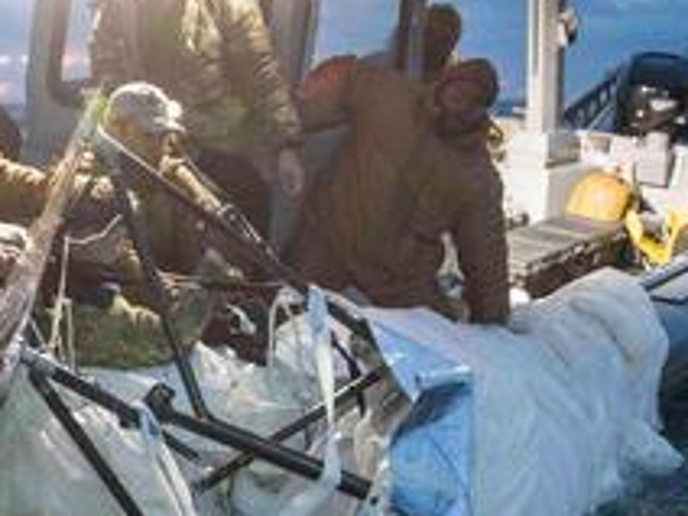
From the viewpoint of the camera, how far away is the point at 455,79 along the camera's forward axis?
6.62 metres

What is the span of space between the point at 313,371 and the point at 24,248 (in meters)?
1.41

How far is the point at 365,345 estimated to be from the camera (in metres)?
5.12

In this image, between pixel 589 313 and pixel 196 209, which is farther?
pixel 589 313

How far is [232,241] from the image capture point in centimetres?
485

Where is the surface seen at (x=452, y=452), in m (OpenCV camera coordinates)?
(0.33, 0.60, 4.21)

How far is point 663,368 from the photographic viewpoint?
8839mm

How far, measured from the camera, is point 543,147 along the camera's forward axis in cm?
1125

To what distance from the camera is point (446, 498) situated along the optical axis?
13.6 ft

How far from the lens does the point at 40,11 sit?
24.3 ft

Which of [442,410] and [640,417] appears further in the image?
[640,417]

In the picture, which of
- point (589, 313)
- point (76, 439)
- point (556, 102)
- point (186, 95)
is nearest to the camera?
point (76, 439)

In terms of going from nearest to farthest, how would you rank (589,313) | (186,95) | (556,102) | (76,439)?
(76,439) → (186,95) → (589,313) → (556,102)

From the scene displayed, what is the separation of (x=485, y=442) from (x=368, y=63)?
2.11 m

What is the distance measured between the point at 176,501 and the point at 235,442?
26cm

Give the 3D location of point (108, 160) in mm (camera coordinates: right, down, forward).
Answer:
(-781, -327, 4412)

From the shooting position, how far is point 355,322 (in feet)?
16.1

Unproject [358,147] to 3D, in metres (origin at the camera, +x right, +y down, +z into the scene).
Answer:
(0.06, -0.55, 6.94)

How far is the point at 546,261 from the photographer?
29.4 ft

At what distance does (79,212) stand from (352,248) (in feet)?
5.38

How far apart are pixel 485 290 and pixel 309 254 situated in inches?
35.9

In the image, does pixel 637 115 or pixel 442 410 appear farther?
pixel 637 115

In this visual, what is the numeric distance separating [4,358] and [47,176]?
8.50 ft
